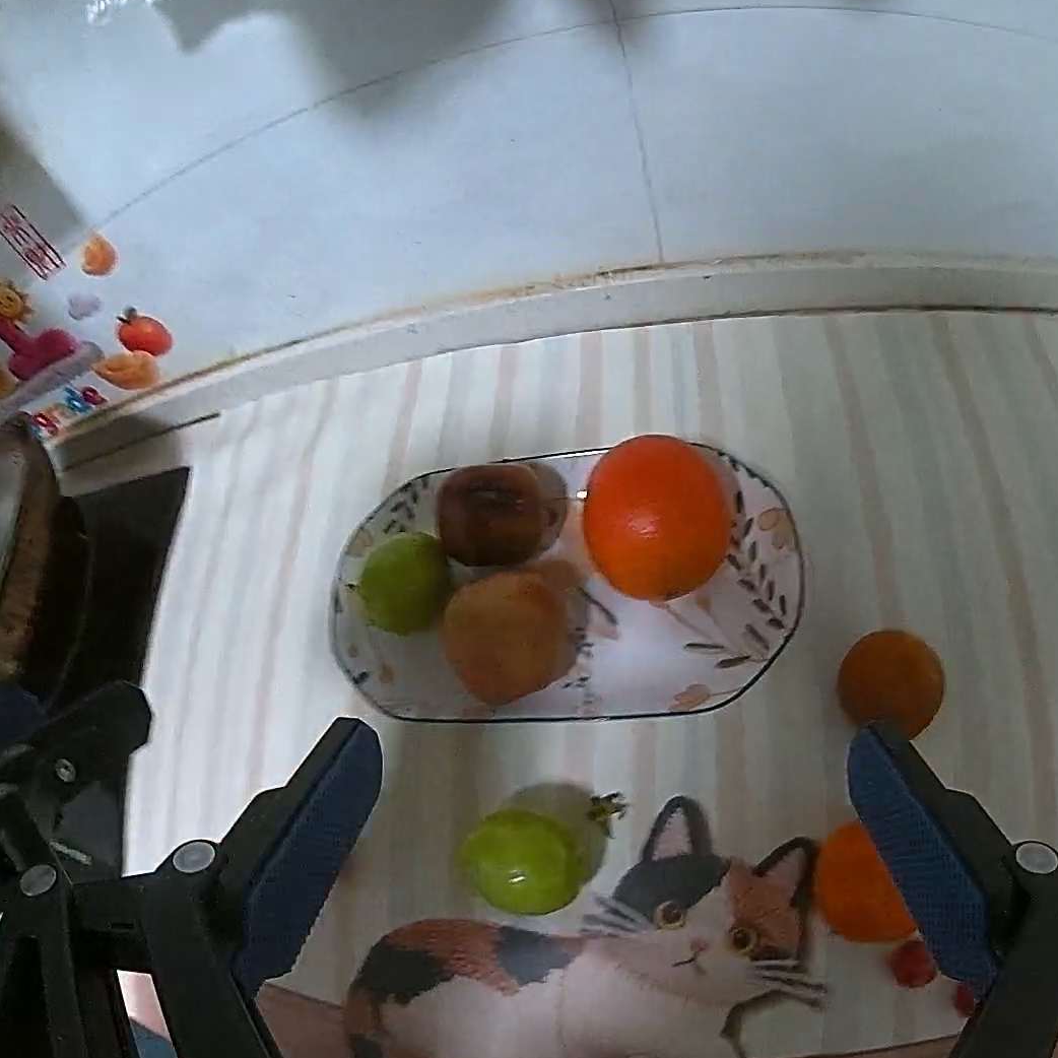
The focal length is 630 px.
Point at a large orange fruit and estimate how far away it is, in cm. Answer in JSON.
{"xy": [653, 511], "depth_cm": 29.0}
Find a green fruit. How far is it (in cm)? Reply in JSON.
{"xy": [404, 584], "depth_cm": 33.0}
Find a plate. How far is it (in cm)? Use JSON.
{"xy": [647, 658], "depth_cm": 33.2}
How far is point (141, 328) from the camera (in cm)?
40.2
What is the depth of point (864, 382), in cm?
38.6
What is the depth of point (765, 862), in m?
0.284
